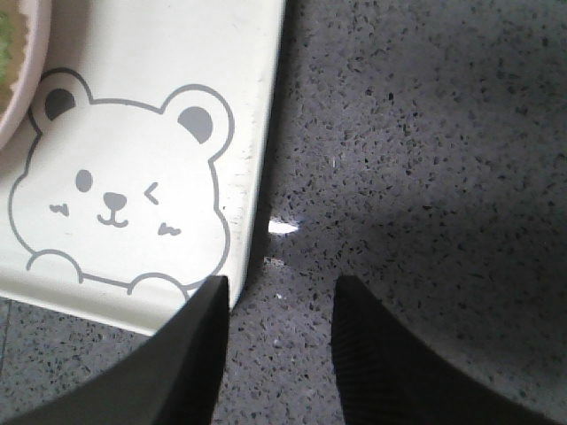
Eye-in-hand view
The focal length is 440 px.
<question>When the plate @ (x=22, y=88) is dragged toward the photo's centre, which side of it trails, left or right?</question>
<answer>left</answer>
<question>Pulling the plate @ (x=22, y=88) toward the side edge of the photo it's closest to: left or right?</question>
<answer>left</answer>
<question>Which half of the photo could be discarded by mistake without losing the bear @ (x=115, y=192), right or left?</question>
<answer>right</answer>
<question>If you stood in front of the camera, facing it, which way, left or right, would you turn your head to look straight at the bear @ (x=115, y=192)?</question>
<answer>right</answer>
